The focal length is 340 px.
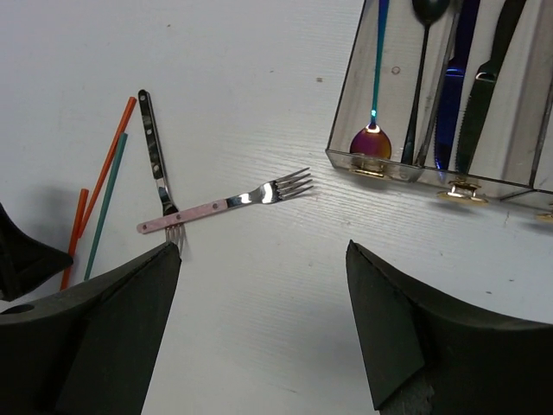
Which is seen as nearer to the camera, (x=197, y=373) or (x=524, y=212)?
(x=524, y=212)

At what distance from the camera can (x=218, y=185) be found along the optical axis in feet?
1.25

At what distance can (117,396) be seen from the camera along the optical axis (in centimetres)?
9.1

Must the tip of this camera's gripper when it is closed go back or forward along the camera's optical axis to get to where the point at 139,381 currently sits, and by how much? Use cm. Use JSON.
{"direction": "back", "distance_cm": 4.3}

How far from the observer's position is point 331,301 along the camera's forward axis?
1.115 ft

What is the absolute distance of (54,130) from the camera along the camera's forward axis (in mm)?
448

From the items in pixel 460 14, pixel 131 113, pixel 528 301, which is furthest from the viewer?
pixel 131 113

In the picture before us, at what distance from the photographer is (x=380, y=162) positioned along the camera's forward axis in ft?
0.91

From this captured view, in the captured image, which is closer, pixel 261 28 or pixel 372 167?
pixel 372 167

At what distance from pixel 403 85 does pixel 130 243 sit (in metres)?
0.35

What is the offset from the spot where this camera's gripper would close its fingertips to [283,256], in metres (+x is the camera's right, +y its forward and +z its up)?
(0.014, 0.207, -0.029)

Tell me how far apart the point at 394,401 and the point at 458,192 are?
0.789ft

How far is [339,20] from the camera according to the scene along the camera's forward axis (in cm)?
36.4

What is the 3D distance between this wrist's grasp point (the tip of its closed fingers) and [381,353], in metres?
0.07

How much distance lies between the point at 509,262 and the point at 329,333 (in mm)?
178

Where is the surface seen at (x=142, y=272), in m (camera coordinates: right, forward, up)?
(-0.043, 0.107, -0.019)

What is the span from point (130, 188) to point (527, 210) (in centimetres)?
42.0

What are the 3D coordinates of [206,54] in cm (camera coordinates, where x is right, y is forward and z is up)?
(-8.4, 40.1, 18.8)

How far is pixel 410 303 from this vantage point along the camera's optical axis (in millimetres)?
83

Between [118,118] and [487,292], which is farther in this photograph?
[118,118]

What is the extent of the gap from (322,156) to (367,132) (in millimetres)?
52

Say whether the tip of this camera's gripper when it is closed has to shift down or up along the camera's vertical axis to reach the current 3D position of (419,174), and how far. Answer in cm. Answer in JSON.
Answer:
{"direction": "up", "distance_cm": 4.9}

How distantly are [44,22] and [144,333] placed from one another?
1.804 feet

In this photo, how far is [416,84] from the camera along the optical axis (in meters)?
0.34

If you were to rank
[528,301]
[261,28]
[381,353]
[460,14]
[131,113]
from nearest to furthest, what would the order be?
[381,353]
[528,301]
[460,14]
[261,28]
[131,113]

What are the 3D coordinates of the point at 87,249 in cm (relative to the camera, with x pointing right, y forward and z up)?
(-23.5, 41.8, -4.6)

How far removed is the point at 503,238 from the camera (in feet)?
1.01
